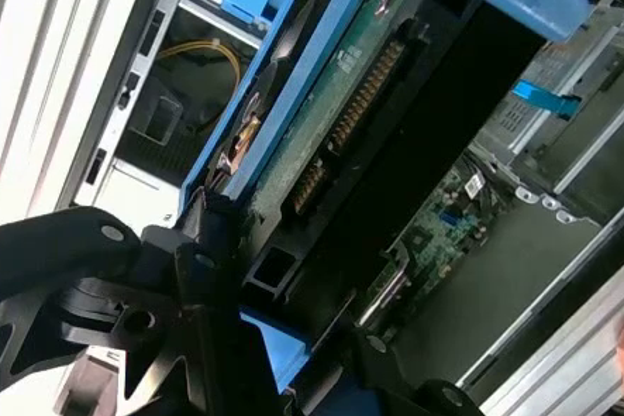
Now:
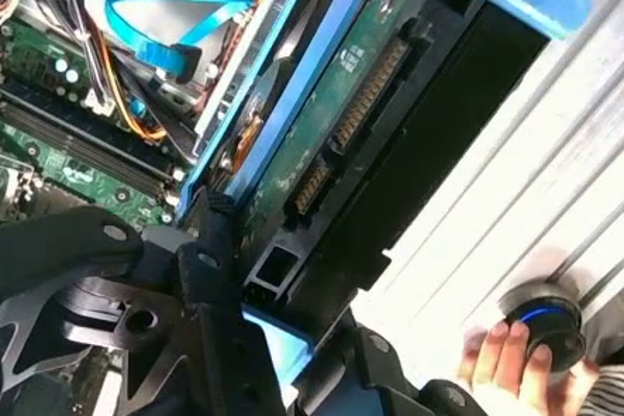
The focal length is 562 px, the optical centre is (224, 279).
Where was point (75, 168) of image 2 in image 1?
hidden
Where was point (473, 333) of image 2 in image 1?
out of view
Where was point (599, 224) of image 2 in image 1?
out of view
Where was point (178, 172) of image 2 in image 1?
hidden
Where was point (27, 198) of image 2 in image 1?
hidden
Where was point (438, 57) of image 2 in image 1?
moved
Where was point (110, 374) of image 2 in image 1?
hidden
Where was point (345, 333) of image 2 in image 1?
on the gripper
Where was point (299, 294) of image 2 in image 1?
moved
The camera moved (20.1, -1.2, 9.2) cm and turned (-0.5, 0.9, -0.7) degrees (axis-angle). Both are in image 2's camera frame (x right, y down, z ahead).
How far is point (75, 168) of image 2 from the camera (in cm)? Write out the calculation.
In image 1: hidden, so can't triangulate
Depth by eye ≈ 42.7 cm
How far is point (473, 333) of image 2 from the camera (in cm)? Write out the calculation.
In image 1: out of view, so can't triangulate
Depth by eye ≈ 50.9 cm
